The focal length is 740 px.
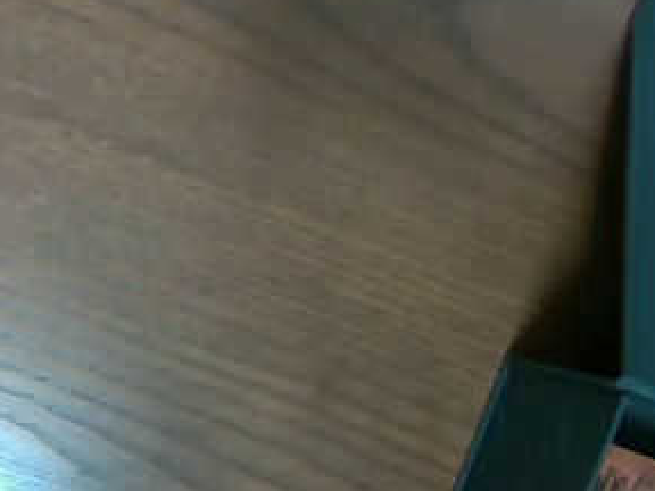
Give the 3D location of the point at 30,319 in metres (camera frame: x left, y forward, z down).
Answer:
(0.129, 0.304, 0.032)

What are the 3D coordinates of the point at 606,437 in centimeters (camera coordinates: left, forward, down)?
(-9.8, 28.4, 7.0)

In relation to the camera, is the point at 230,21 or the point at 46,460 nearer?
the point at 46,460

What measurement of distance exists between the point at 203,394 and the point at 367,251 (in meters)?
0.098

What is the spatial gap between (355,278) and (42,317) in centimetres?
14.1

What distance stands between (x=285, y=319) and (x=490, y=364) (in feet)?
0.325

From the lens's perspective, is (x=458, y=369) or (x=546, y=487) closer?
(x=546, y=487)

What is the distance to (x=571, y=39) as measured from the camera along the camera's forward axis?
14.61 inches

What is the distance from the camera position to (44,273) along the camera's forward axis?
0.306 m

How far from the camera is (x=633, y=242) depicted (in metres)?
0.314

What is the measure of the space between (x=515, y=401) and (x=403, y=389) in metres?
0.048

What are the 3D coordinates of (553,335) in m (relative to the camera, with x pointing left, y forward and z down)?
(-0.103, 0.368, 0.043)

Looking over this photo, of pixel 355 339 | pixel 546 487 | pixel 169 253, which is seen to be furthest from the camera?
pixel 355 339

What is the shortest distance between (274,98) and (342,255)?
7.6 centimetres

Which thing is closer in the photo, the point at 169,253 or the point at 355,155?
the point at 169,253

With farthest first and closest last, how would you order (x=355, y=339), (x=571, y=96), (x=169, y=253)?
1. (x=571, y=96)
2. (x=355, y=339)
3. (x=169, y=253)

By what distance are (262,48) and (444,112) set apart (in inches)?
3.43

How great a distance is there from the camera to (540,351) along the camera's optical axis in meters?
0.366

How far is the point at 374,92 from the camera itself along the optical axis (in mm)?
346

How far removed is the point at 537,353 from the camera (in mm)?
366

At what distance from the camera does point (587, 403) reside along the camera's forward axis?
30.0 centimetres

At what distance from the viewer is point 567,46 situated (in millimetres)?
370

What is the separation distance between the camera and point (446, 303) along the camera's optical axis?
354 millimetres
